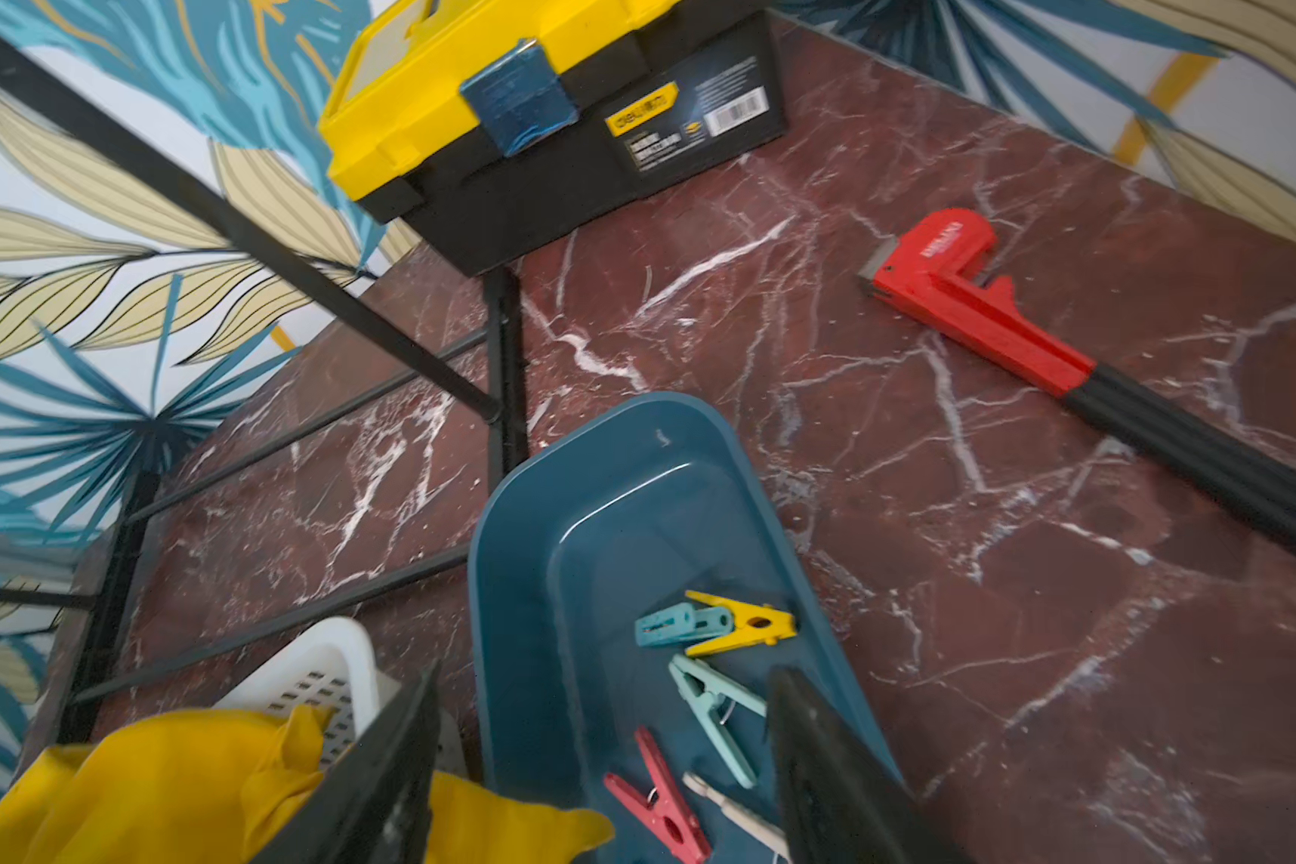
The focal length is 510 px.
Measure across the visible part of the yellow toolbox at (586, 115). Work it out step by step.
True size ≈ 35.7 cm
Endpoints: (322, 115), (783, 115)
Size in pixels = 783 - 322 = 461 px
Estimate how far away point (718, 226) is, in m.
0.396
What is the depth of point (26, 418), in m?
0.631
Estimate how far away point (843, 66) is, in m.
0.399
